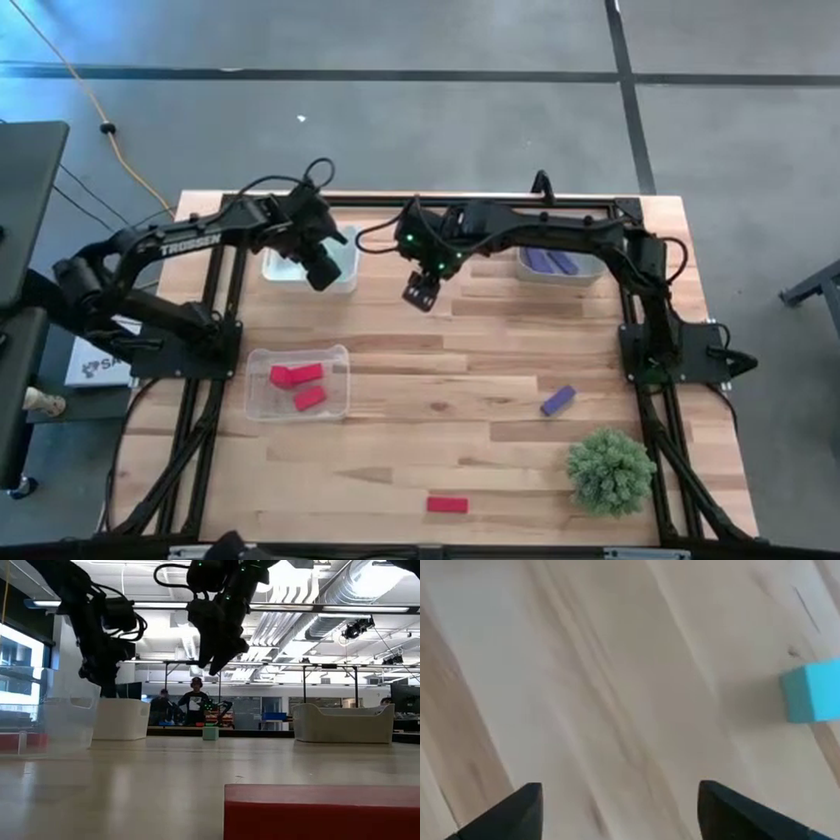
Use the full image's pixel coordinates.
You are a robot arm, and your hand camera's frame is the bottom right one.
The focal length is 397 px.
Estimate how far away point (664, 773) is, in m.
0.24
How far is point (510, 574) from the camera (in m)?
0.26
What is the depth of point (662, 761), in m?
0.24
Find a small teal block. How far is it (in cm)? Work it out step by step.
Location: (824, 691)
Endpoints: (819, 661), (828, 720)
Span in pixels = √((828 − 819)² + (720 − 661)²) = 60 px
Real span ≈ 3.1 cm
Depth = focal length × real span / span in pixels = 397 × 3.1 / 60 = 20.5 cm
